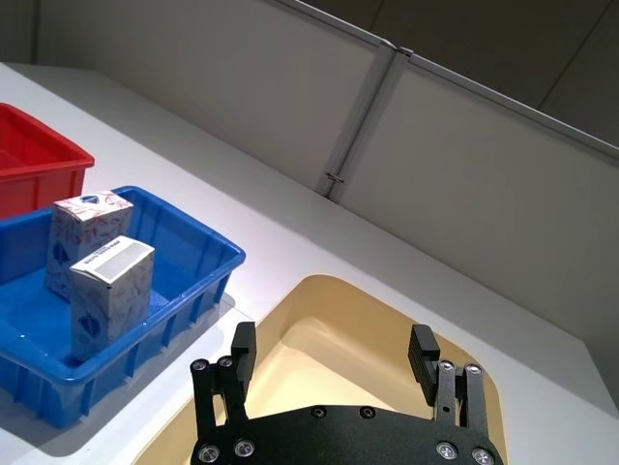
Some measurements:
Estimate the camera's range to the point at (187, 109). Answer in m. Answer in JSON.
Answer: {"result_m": 0.997}
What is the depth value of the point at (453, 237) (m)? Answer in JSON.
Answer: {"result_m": 0.854}
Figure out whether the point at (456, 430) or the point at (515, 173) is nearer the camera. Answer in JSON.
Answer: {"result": "point at (456, 430)"}
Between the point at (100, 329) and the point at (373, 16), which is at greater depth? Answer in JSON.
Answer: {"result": "point at (373, 16)"}
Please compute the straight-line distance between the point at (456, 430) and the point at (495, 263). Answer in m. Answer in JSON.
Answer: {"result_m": 0.816}
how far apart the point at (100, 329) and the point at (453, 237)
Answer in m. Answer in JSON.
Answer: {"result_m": 0.741}
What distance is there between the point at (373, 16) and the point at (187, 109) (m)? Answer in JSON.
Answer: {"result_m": 1.667}
